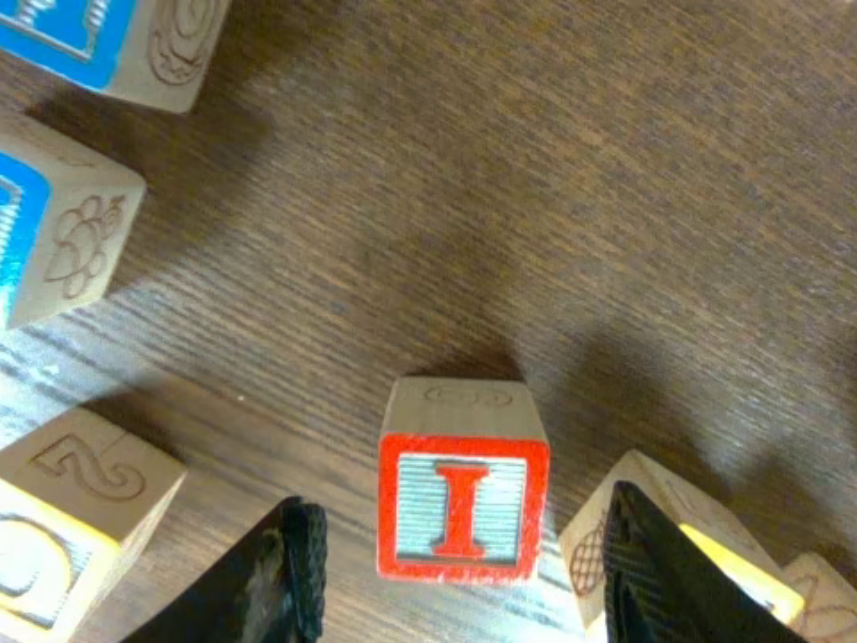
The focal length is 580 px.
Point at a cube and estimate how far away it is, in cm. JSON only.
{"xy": [465, 449], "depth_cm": 10.1}
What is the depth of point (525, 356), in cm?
12.8
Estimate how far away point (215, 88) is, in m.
0.116
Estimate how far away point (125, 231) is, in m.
0.121
